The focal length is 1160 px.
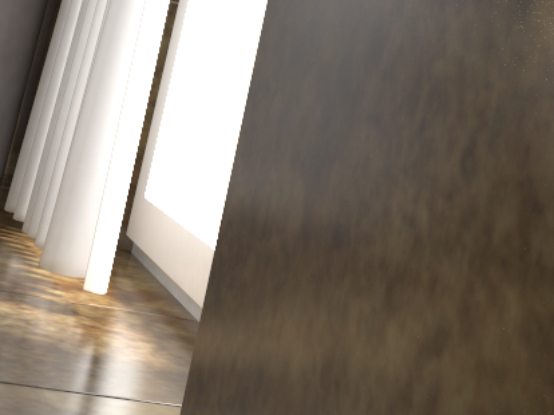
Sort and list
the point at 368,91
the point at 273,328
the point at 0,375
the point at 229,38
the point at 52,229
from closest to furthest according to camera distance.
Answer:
the point at 368,91
the point at 273,328
the point at 0,375
the point at 52,229
the point at 229,38

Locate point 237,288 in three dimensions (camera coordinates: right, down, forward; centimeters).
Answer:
(-3, 5, 87)

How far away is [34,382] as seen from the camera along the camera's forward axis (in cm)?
100

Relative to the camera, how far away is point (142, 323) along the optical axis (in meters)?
1.30

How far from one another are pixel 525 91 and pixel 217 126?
1246 millimetres

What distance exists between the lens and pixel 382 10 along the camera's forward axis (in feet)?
2.30

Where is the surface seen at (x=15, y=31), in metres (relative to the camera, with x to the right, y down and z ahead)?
(-0.48, -0.31, 2.13)

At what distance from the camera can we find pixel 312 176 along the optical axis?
0.77m

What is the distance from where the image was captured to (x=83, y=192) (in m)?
1.26

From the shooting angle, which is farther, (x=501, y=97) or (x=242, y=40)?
(x=242, y=40)

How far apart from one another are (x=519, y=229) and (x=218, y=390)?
1.30ft

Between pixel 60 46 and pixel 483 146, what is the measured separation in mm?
1090

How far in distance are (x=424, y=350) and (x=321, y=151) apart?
0.65ft

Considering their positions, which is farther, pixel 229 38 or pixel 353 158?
pixel 229 38

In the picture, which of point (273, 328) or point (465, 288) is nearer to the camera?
point (465, 288)

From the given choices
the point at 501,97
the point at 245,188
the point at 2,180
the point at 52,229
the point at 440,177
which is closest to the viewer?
the point at 501,97

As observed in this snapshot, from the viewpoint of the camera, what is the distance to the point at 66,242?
49.9 inches

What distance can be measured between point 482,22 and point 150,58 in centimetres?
70

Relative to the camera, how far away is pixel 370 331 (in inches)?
25.8

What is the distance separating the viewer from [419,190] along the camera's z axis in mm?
621

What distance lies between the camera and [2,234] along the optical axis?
1642 mm

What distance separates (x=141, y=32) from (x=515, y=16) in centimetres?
73

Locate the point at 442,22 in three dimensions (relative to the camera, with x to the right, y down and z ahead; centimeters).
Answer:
(9, -10, 62)
